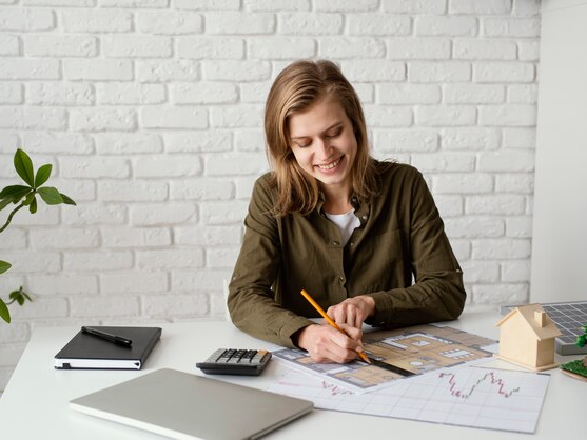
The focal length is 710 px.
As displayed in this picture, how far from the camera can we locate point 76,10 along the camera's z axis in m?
2.24

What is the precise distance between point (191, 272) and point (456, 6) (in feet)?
4.18

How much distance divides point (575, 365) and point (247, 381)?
0.54 meters

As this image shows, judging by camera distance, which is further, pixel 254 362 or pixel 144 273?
pixel 144 273

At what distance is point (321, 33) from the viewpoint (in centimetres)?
235

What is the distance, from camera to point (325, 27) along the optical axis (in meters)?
2.35

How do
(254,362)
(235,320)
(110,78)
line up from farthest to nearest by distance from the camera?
(110,78), (235,320), (254,362)

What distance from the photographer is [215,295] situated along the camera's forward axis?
2.41 meters

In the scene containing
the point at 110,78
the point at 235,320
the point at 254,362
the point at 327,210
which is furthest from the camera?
the point at 110,78

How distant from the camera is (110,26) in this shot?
226cm

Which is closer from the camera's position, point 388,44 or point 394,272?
point 394,272

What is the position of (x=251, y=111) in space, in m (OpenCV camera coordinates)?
(-0.14, -0.36, 2.35)

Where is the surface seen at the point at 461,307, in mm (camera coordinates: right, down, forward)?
(363, 191, 1540)

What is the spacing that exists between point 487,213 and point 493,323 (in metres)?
1.11

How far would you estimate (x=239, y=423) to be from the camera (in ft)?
3.10

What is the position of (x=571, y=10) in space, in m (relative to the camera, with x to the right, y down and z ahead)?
(0.90, -0.68, 2.28)

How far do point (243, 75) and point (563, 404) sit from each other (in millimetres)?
1599

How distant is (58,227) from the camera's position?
7.56 ft

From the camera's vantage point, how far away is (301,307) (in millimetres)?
1707

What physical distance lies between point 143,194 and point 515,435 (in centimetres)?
165

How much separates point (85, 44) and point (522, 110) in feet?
4.89

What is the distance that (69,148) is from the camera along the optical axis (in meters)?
2.28

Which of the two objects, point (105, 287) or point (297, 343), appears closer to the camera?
point (297, 343)
